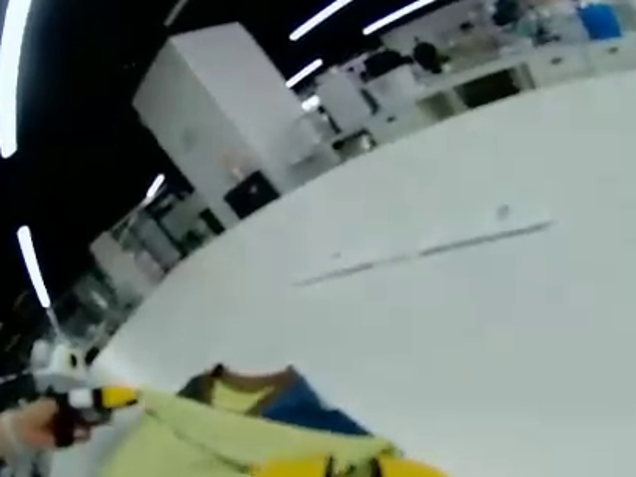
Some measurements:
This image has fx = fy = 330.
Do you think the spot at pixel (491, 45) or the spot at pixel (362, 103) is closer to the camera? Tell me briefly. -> The spot at pixel (362, 103), I think.
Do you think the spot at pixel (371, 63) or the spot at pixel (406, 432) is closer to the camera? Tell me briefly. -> The spot at pixel (406, 432), I think.
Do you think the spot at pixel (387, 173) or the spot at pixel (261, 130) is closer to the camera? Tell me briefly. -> The spot at pixel (387, 173), I think.
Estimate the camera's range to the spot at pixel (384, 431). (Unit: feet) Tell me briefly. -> That's 0.5 ft.
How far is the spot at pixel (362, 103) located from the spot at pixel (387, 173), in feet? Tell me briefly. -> Best guess: 6.0 ft.
